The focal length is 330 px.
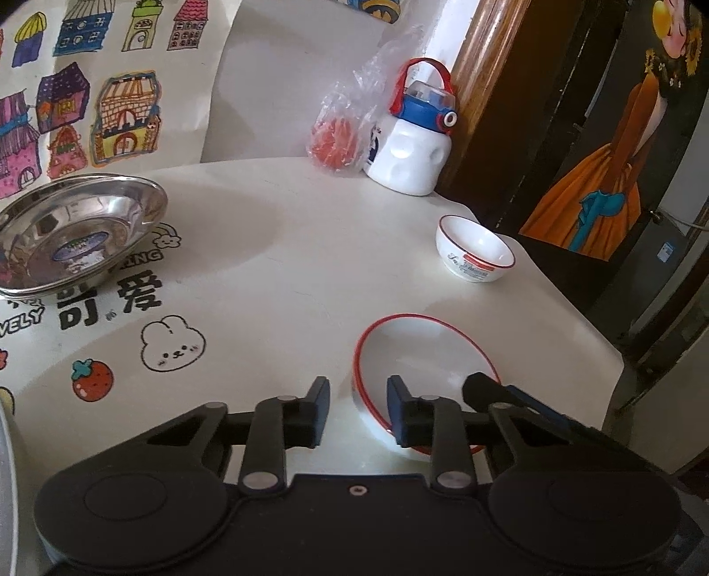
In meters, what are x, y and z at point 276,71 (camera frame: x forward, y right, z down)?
(0.329, -0.101, -0.292)

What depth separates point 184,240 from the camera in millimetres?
240

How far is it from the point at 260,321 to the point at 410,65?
1.251 feet

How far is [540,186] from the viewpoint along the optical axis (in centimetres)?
66.0

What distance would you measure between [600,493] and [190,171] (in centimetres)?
41.8

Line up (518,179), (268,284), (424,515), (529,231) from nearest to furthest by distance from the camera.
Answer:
1. (424,515)
2. (268,284)
3. (518,179)
4. (529,231)

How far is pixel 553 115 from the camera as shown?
1.723 ft

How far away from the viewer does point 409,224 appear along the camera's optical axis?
0.375 meters

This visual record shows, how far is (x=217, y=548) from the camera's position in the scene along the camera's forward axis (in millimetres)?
40

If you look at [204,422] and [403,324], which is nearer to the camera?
[204,422]

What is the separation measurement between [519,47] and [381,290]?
0.463m

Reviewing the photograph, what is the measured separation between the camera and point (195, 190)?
30.0cm

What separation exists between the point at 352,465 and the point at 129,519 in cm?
12.9

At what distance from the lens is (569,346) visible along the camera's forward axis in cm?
29.9

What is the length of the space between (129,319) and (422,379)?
18.4 centimetres

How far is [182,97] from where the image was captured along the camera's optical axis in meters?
0.276

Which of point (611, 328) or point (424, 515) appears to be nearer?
point (424, 515)

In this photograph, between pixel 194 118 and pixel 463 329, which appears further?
pixel 194 118

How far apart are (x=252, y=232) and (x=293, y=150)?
22.8cm

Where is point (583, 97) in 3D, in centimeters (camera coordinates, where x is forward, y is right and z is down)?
(49.7, 50.1, -46.3)

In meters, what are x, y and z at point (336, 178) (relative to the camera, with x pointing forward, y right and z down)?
(0.416, -0.029, -0.167)

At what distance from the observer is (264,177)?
361 millimetres

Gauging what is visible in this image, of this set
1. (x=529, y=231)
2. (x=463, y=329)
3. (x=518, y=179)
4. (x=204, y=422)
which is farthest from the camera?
(x=529, y=231)
